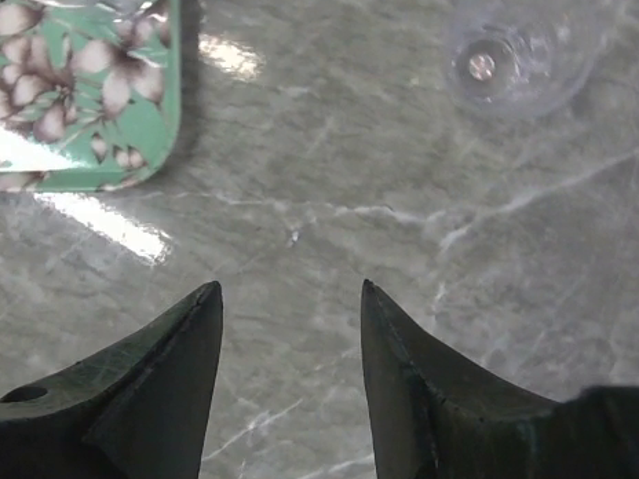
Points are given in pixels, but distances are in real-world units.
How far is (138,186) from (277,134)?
8.9 cm

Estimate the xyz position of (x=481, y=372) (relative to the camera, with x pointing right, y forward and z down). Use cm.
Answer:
(2.6, 8.7, 2.1)

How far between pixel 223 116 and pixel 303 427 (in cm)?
19.4

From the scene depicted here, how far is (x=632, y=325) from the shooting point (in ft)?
1.029

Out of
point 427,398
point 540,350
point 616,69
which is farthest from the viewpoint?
point 540,350

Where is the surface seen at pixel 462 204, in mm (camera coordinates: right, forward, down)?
(81, 310, -20)

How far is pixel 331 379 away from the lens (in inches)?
12.96

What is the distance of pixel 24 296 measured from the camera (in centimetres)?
33.4

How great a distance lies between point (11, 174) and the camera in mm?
318

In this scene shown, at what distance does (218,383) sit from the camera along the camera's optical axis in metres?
0.334

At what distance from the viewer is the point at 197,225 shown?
321mm

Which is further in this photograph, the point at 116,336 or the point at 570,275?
the point at 116,336

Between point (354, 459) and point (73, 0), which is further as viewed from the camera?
point (354, 459)

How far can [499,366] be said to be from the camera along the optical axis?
12.67 inches

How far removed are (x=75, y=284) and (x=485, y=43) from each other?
280 millimetres

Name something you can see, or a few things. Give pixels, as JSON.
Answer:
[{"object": "table glass", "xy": [504, 57]}]

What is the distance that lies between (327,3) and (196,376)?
0.247 metres

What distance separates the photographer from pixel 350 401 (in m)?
0.330
